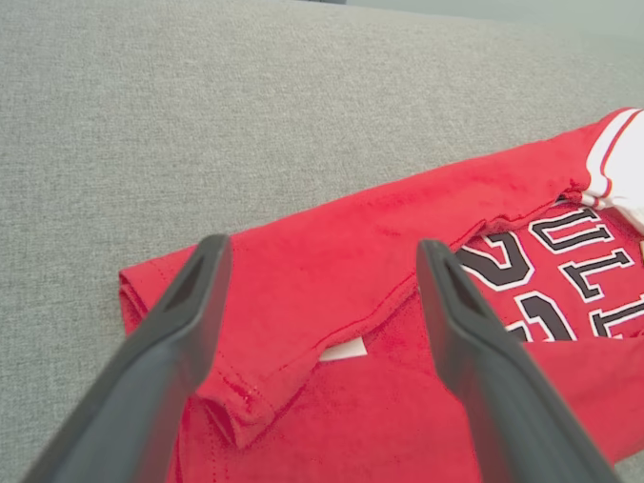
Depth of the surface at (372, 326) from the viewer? Roughly 21.9 centimeters.
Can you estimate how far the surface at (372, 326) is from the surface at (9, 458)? Roughly 15.4 centimeters.
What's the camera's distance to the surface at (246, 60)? Roughly 33.2 centimeters.
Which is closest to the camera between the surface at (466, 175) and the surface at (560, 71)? The surface at (466, 175).
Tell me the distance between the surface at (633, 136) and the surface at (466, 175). Roughly 17.0 centimeters.
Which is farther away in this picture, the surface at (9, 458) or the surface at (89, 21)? The surface at (89, 21).
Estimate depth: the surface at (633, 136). Roughly 36.3 centimeters.
